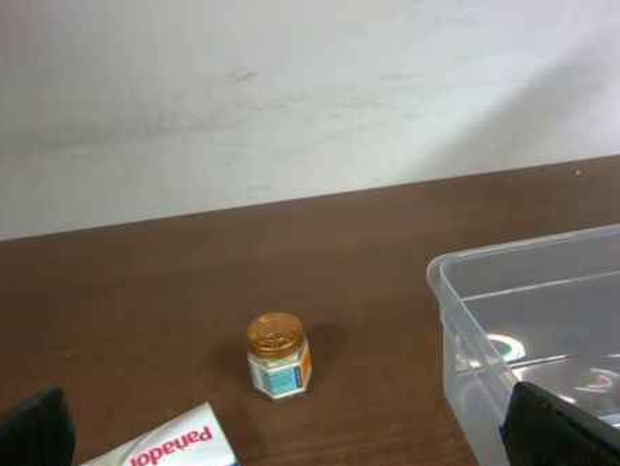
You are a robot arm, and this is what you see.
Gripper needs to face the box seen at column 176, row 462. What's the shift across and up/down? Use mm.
Shift it 66 mm to the left and 152 mm down.
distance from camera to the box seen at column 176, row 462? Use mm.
The depth is 259 mm.
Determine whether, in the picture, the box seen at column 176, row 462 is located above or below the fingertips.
The box seen at column 176, row 462 appears below the fingertips in the picture.
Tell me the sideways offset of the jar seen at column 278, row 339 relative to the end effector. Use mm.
9 mm to the left, approximately.
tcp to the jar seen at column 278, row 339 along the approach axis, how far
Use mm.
Around 178 mm forward.
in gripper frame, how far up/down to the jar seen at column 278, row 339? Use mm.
The gripper's vertical error to the jar seen at column 278, row 339, expressed in its own frame, is 117 mm down.
